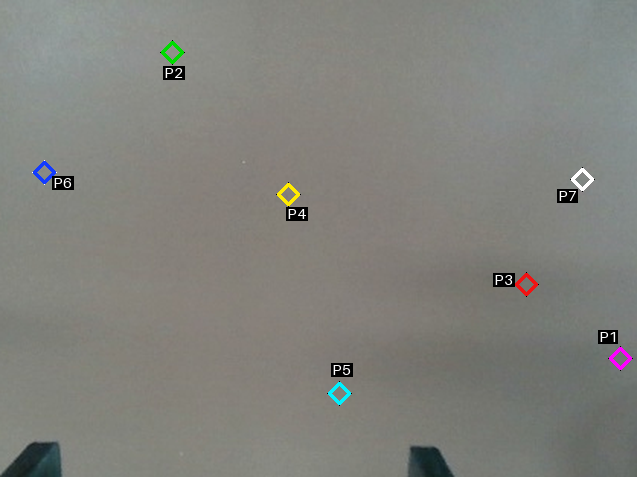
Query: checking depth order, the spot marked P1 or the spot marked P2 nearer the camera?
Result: the spot marked P2
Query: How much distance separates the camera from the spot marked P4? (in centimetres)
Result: roughly 56.2 cm
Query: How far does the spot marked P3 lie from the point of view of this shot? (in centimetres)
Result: roughly 59.2 cm
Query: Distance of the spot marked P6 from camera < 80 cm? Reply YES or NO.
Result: YES
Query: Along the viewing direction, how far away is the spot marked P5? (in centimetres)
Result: roughly 60.7 cm
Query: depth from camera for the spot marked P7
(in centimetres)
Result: roughly 57.4 cm
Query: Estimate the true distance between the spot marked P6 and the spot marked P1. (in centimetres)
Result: roughly 60.0 cm
